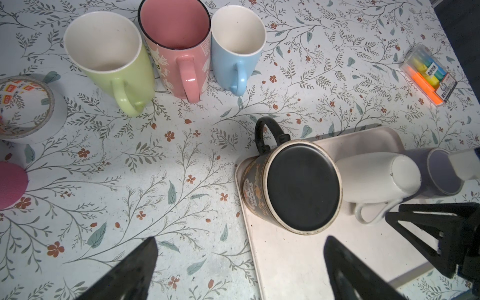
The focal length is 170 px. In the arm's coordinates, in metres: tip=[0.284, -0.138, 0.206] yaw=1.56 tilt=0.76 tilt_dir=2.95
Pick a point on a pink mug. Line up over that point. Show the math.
Pink mug: pixel (175, 23)
Going straight down, the gripper lands at: (218, 218)
Gap right in the picture ≈ -0.077 m
Gap up in the picture ≈ 0.264 m
Picture right, in the arm's axes = (cos(yaw), sin(yaw)) = (cos(1.56), sin(1.56)) = (0.011, 1.000)
Picture up, in the arm's axes = (-sin(yaw), cos(yaw)) = (-1.000, 0.011)
Move = gap right * picture right + gap up * picture up = -0.077 * (0.011, 1.000) + 0.264 * (-1.000, 0.011) = (-0.265, -0.074) m
New position = tip + move = (0.284, -0.138) + (-0.265, -0.074) = (0.019, -0.212) m
Length of the move = sqrt((-0.265)^2 + (-0.074)^2) = 0.275 m
Already lined up (within 0.02 m)? 0.275 >= 0.02, so no
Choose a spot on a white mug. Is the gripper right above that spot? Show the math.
White mug: pixel (380, 176)
Going straight down, the gripper lands at: (218, 218)
Gap right in the picture ≈ 0.228 m
Gap up in the picture ≈ 0.055 m
Picture right, in the arm's axes = (cos(yaw), sin(yaw)) = (cos(1.56), sin(1.56)) = (0.011, 1.000)
Picture up, in the arm's axes = (-sin(yaw), cos(yaw)) = (-1.000, 0.011)
Move = gap right * picture right + gap up * picture up = 0.228 * (0.011, 1.000) + 0.055 * (-1.000, 0.011) = (-0.052, 0.229) m
New position = tip + move = (0.284, -0.138) + (-0.052, 0.229) = (0.232, 0.091) m
Length of the move = sqrt((-0.052)^2 + 0.229^2) = 0.235 m
Lined up (within 0.02 m)? 0.235 >= 0.02, so no
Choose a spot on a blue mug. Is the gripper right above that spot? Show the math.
Blue mug: pixel (239, 32)
Going straight down, the gripper lands at: (218, 218)
Gap right in the picture ≈ 0.022 m
Gap up in the picture ≈ 0.280 m
Picture right, in the arm's axes = (cos(yaw), sin(yaw)) = (cos(1.56), sin(1.56)) = (0.011, 1.000)
Picture up, in the arm's axes = (-sin(yaw), cos(yaw)) = (-1.000, 0.011)
Move = gap right * picture right + gap up * picture up = 0.022 * (0.011, 1.000) + 0.280 * (-1.000, 0.011) = (-0.280, 0.025) m
New position = tip + move = (0.284, -0.138) + (-0.280, 0.025) = (0.004, -0.113) m
Length of the move = sqrt((-0.280)^2 + 0.025^2) = 0.281 m
Lined up (within 0.02 m)? 0.281 >= 0.02, so no
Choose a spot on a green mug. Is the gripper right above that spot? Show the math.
Green mug: pixel (102, 38)
Going straight down, the gripper lands at: (218, 218)
Gap right in the picture ≈ -0.168 m
Gap up in the picture ≈ 0.224 m
Picture right, in the arm's axes = (cos(yaw), sin(yaw)) = (cos(1.56), sin(1.56)) = (0.011, 1.000)
Picture up, in the arm's axes = (-sin(yaw), cos(yaw)) = (-1.000, 0.011)
Move = gap right * picture right + gap up * picture up = -0.168 * (0.011, 1.000) + 0.224 * (-1.000, 0.011) = (-0.226, -0.166) m
New position = tip + move = (0.284, -0.138) + (-0.226, -0.166) = (0.058, -0.304) m
Length of the move = sqrt((-0.226)^2 + (-0.166)^2) = 0.280 m
Lined up (within 0.02 m)? 0.280 >= 0.02, so no
